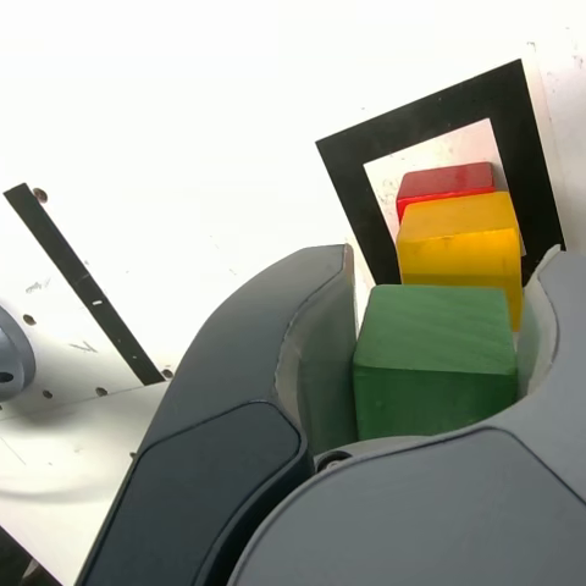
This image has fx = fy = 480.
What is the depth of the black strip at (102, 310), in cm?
29.7
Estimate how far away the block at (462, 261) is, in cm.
15.9
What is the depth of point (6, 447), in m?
0.41
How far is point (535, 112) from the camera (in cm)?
20.6
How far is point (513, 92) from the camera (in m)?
0.20
